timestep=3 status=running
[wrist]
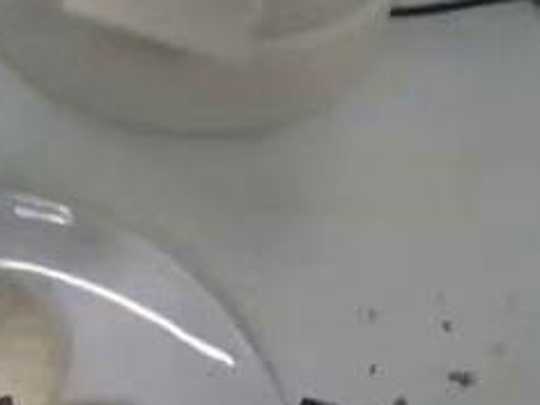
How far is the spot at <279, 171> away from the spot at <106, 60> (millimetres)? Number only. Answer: 110
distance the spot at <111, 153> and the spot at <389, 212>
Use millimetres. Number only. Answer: 154
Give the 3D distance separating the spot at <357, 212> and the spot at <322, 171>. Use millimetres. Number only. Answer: 29
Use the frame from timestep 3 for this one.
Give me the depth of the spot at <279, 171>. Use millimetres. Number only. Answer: 418
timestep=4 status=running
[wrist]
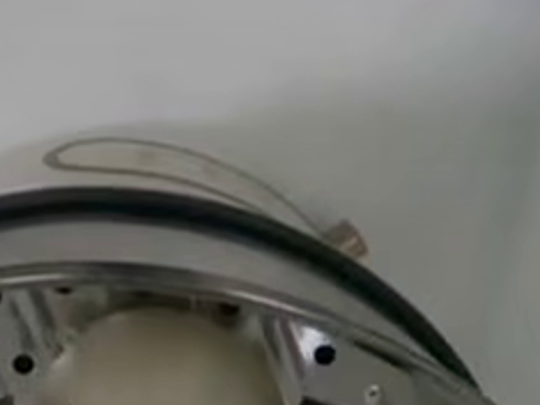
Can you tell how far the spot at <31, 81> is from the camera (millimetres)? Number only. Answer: 347
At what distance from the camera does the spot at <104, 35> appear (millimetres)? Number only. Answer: 350
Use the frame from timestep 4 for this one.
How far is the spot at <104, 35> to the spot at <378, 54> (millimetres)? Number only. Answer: 132
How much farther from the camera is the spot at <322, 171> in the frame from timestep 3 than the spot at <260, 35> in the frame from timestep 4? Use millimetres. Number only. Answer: 58
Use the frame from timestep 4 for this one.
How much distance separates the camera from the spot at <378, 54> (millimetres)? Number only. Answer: 383
